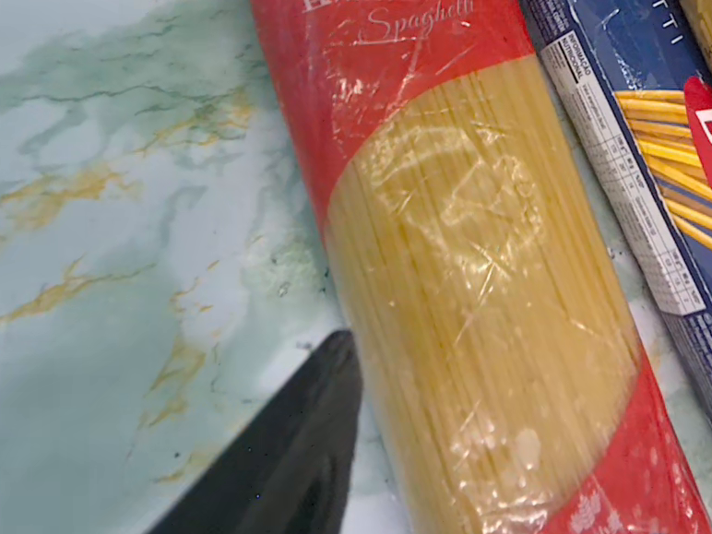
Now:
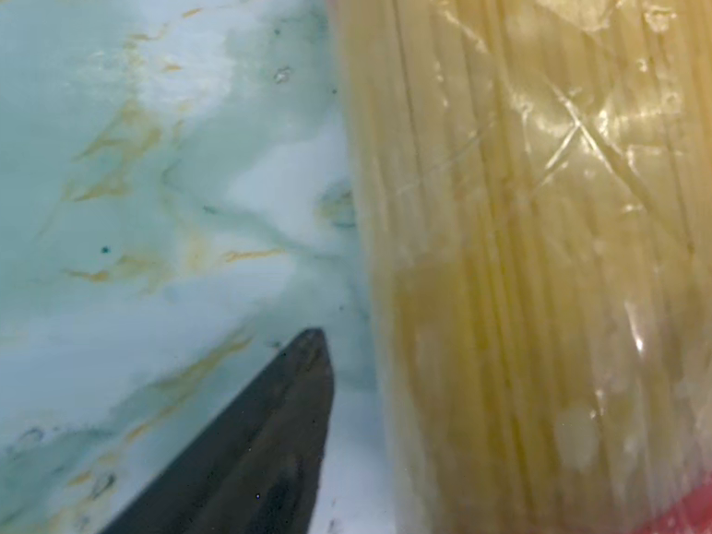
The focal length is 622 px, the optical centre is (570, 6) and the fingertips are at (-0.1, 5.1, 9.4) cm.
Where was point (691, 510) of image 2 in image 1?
[598, 475]
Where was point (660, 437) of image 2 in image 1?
[572, 436]
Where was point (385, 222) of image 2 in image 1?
[389, 360]
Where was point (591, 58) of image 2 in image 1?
[492, 222]
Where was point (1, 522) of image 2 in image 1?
out of view
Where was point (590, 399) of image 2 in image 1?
[530, 425]
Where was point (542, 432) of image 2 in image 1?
[505, 454]
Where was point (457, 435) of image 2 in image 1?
[455, 477]
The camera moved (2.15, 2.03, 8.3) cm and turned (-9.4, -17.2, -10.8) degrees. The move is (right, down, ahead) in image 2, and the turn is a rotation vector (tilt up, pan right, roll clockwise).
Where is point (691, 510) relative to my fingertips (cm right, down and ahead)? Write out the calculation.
Same point in image 1: (598, 475)
Lens distortion: small
With the camera's turn undone = (598, 475) rotated by (9.4, 17.2, 10.8) degrees = (703, 359)
Disparity in y = 359 - 510 = -151 px
Pixels from centre = 359 - 6 = 353 px
Depth = (focal length * move down - pixels from centre * move ahead) / disparity = (622 * 2.03 - 353 * 8.3) / (-151) = (1262.66 - 2929.9) / (-151) = -1667.24 / (-151) = 11.0 cm
Right of the camera: about 2.1 cm
Down from the camera: about 8.4 cm
Offset = (right, down, depth) - fingertips = (2.1, 8.4, 11.0) - (-0.1, 5.1, 9.4) = (2.2, 3.3, 1.6) cm
Between the fingers? no
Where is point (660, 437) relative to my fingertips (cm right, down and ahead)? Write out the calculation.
Same point in image 1: (572, 436)
Lens distortion: small, but non-square pixels can throw off triangulation
Depth by eye: about 10.2 cm
Right of the camera: about 1.5 cm
Down from the camera: about 6.6 cm
Offset = (right, down, depth) - fingertips = (1.5, 6.6, 10.2) - (-0.1, 5.1, 9.4) = (1.6, 1.5, 0.8) cm
Between the fingers? maybe
